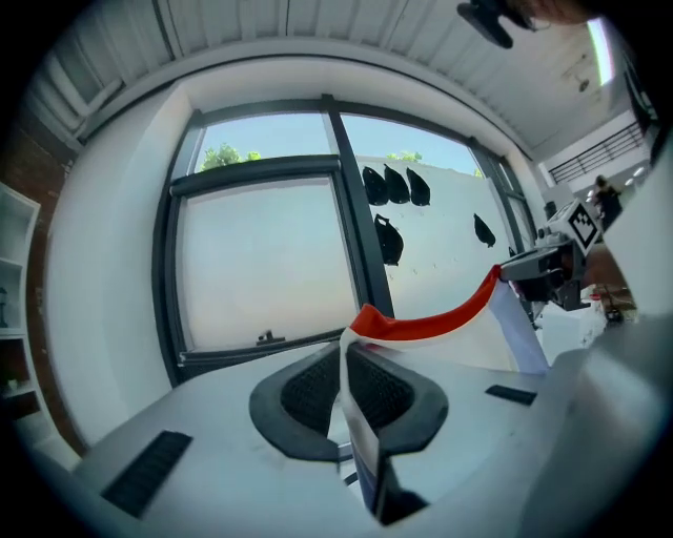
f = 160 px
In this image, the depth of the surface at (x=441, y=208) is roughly 90.7 centimetres.
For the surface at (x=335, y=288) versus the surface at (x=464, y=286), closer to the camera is the surface at (x=335, y=288).
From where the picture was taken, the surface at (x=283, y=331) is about 57.6 centimetres away.
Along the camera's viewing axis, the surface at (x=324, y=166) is 67.8 centimetres out.
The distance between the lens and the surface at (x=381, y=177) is 81.1 centimetres.
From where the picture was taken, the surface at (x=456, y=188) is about 99.7 centimetres away.
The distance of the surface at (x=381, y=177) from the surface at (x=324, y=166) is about 33.5 centimetres.
